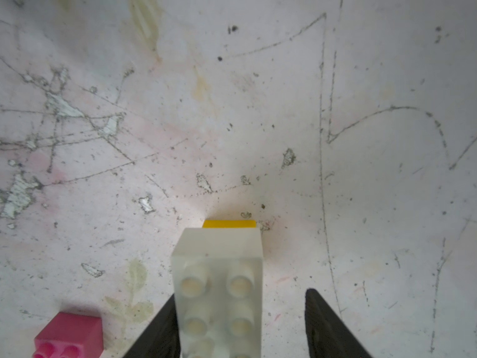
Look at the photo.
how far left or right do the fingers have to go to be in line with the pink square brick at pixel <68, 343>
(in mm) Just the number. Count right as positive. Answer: -114
